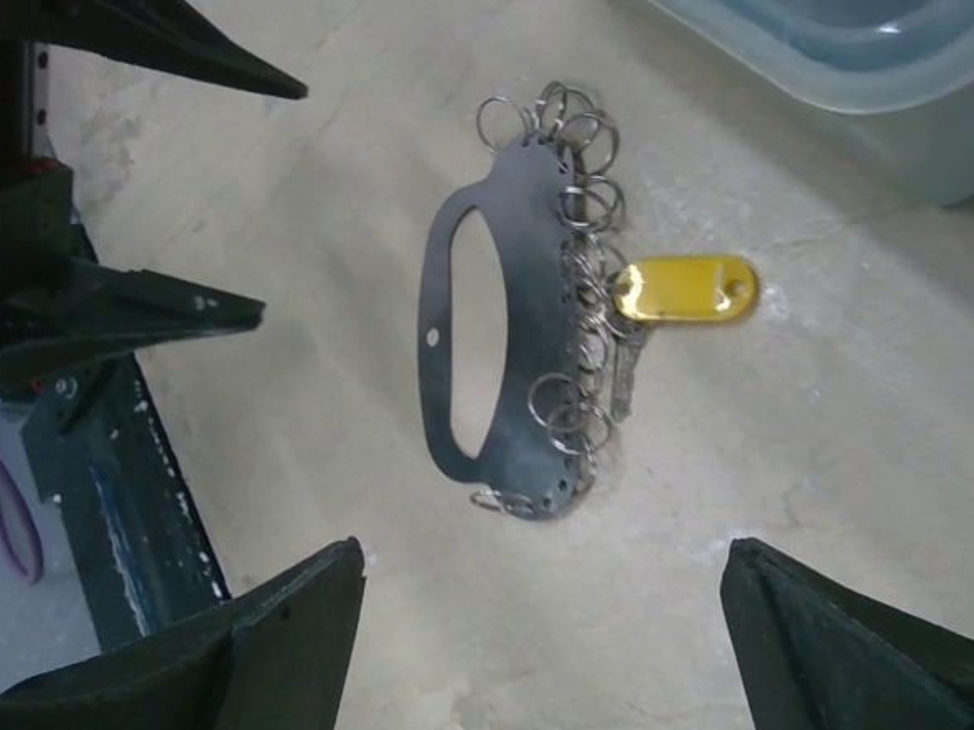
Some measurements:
Input: So if I just push forward from here, do I pass within 1.5 in of the yellow tag?
Output: no
Input: Robot, how far forward along the approach axis is the yellow tag from your fingertips? [inches]
Output: approx. 4.4 in
